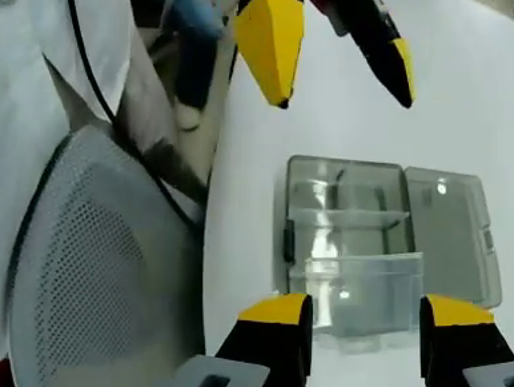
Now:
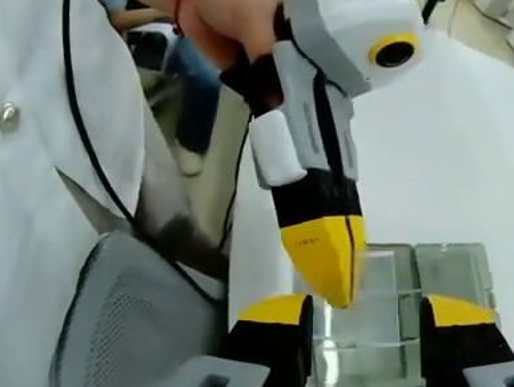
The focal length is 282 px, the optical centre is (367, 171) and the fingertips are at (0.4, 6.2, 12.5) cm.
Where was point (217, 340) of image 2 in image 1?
[192, 265]
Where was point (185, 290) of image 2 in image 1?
[159, 200]
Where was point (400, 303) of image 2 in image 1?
[388, 230]
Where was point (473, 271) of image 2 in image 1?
[468, 204]
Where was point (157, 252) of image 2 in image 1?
[137, 162]
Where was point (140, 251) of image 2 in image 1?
[112, 150]
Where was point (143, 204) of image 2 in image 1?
[125, 115]
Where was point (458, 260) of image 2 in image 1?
[452, 192]
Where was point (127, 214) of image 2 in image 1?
[112, 118]
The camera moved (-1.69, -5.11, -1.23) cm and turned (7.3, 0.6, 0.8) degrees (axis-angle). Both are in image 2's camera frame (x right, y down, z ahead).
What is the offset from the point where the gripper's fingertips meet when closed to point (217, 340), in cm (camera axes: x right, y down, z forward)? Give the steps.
In image 1: (192, 265)
Lens distortion: too large to triangulate
Depth ≈ 21.5 cm
Right of the camera ≈ -14.9 cm
Down from the camera ≈ 16.8 cm
Offset = (right, down, depth) − fingertips = (-14.9, 16.8, 21.5) − (0.4, 6.2, 12.5) = (-15.3, 10.6, 9.0) cm
Between the fingers? no
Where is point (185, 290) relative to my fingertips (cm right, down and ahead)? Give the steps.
In image 1: (159, 200)
Lens distortion: too large to triangulate
Depth ≈ 19.0 cm
Right of the camera ≈ -15.5 cm
Down from the camera ≈ 10.1 cm
Offset = (right, down, depth) − fingertips = (-15.5, 10.1, 19.0) − (0.4, 6.2, 12.5) = (-15.9, 3.9, 6.5) cm
Between the fingers? no
